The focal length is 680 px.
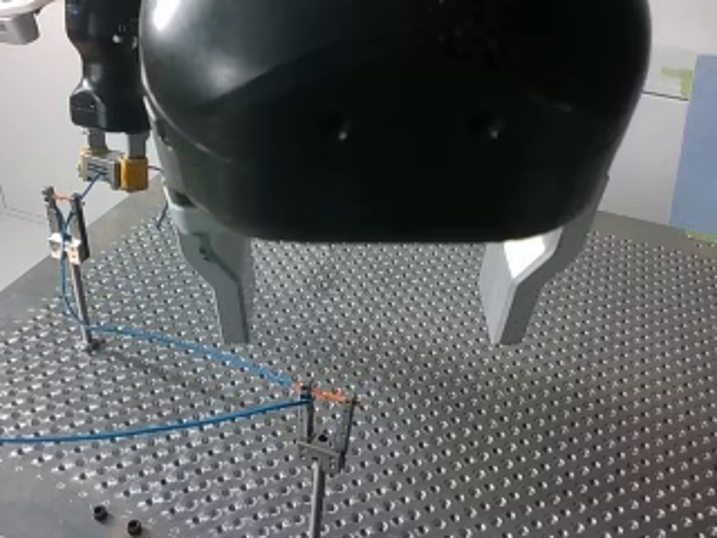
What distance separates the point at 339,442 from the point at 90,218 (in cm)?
170.9

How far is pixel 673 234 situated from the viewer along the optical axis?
925 mm

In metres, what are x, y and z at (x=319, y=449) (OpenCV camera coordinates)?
(-0.024, 0.111, 0.414)

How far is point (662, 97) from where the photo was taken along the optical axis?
4.174 feet

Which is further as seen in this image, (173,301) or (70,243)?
(173,301)

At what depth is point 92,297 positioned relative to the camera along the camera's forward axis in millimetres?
705

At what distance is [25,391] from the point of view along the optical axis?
58.9cm

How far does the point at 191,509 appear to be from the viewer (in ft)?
1.672

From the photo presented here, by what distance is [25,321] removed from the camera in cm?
66.4

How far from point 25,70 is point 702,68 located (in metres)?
1.531

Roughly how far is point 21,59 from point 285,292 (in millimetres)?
1346

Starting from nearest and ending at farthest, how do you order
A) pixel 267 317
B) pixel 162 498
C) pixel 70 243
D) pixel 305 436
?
1. pixel 305 436
2. pixel 162 498
3. pixel 70 243
4. pixel 267 317

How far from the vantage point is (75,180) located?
1860 millimetres

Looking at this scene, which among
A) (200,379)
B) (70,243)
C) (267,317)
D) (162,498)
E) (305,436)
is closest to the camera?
(305,436)

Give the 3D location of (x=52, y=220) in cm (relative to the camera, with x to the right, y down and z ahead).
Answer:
(-25.8, -4.1, 56.3)

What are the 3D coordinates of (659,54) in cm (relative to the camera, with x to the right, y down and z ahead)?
(55.8, -39.7, 131.7)

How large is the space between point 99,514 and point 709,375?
1.900 feet

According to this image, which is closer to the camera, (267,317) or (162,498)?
(162,498)

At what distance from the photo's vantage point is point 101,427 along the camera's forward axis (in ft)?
1.854

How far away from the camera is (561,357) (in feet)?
2.290

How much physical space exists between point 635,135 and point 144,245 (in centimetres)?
95.1

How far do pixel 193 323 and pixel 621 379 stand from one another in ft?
1.398

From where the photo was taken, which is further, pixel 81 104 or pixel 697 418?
pixel 697 418
